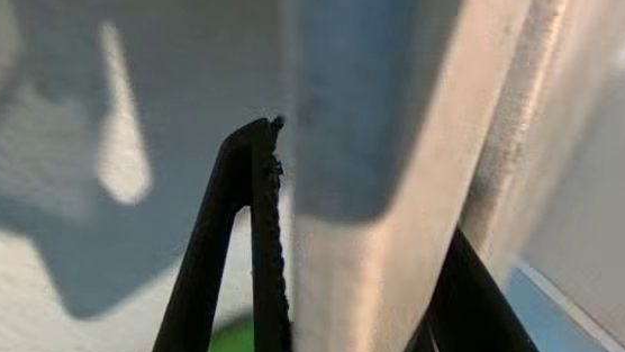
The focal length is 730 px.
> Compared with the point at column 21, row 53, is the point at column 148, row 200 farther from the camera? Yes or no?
yes
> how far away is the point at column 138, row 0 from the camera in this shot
around 0.201 m
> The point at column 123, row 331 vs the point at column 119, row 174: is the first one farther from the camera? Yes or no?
yes
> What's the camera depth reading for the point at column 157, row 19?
around 0.210 m
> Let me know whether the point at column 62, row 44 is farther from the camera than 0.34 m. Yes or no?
no
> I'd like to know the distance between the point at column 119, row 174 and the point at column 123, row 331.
around 0.097 m
